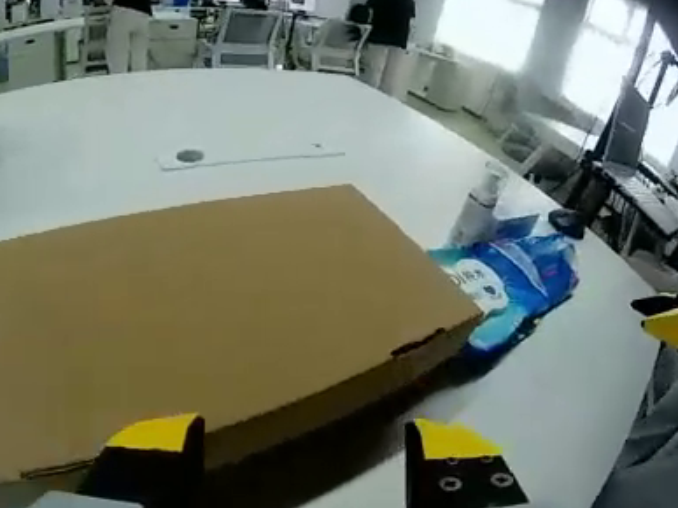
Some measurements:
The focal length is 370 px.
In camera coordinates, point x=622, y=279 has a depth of 0.527 m.
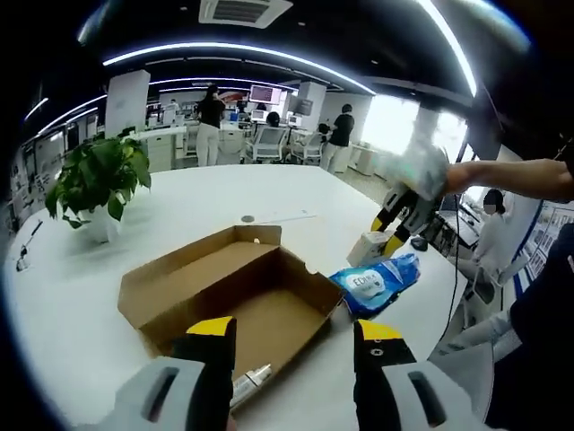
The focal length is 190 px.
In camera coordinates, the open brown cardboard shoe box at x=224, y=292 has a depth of 0.289 m.
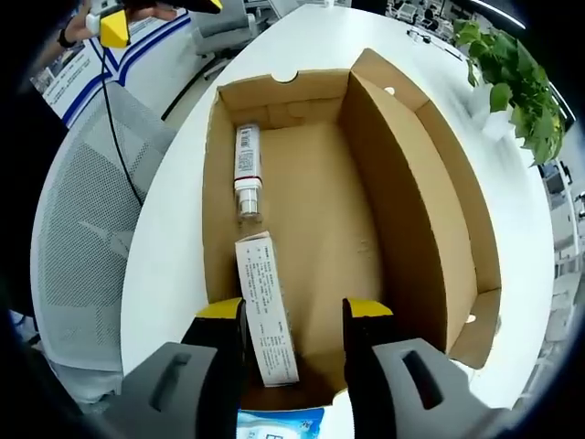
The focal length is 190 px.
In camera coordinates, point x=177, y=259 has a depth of 0.196 m.
